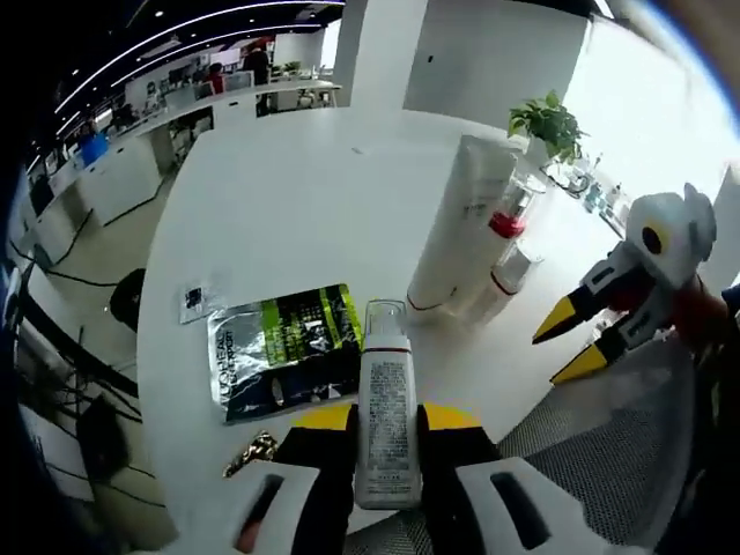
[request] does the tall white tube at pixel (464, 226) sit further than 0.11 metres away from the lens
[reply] Yes
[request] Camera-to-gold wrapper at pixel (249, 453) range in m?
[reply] The gold wrapper at pixel (249, 453) sits about 0.148 metres away.
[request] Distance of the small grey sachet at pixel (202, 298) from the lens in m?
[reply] Its depth is about 0.226 metres.
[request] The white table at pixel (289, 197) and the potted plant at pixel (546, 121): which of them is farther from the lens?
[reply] Looks like the potted plant.
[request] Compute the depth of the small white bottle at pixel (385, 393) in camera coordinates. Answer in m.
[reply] It's 0.108 metres away.
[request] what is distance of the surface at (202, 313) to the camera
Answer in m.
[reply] Close to 0.216 metres.
